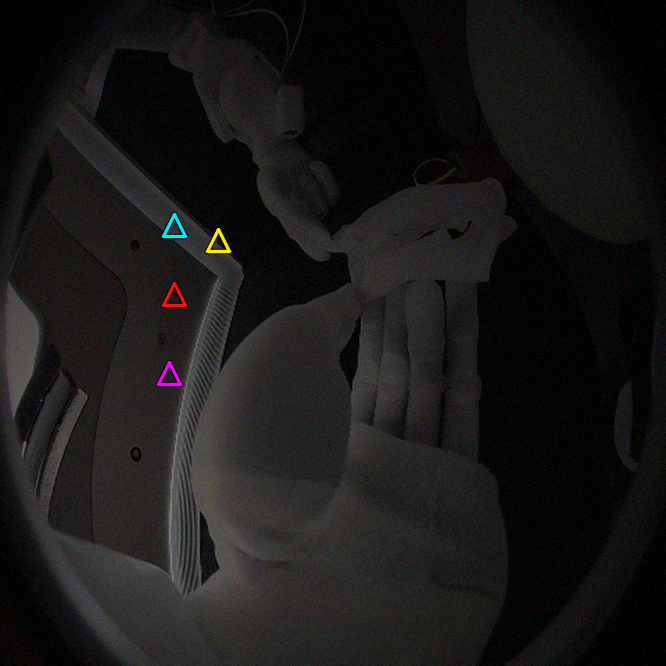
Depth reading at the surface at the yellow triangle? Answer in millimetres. 1281 mm.
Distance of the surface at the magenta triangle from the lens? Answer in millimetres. 875 mm.
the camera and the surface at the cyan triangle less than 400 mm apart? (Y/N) N.
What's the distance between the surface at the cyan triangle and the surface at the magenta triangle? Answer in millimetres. 820 mm.
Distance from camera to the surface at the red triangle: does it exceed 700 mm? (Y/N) Y.
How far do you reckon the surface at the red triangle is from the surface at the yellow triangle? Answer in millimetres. 529 mm.
